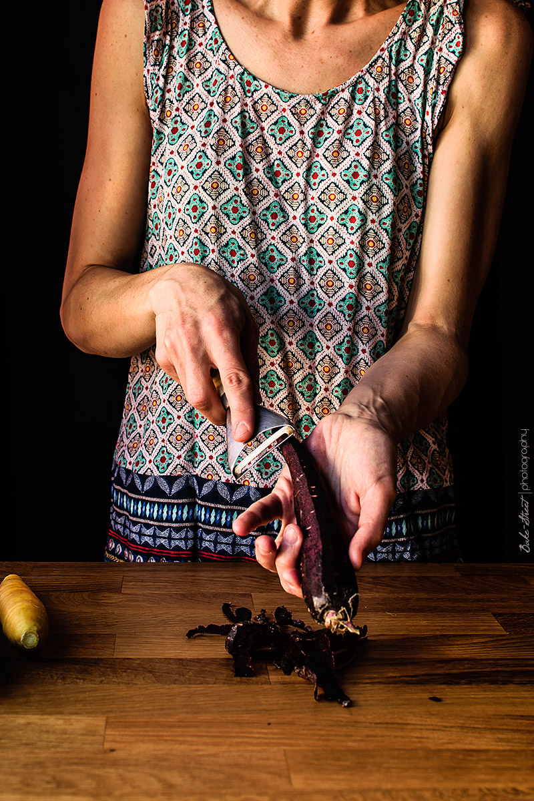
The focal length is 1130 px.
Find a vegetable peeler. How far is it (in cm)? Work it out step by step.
Position in the image: (260, 428)
Endpoints: (217, 370), (263, 456)
Size in the image = √((263 - 217)² + (456 - 370)²) = 98 px
True size ≈ 9.0 cm
Distance = focal length · true size / size in the image = 1130 · 9.0 / 98 = 103.8 cm
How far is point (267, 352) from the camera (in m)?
1.28
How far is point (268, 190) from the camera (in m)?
1.28
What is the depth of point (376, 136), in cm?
129.6
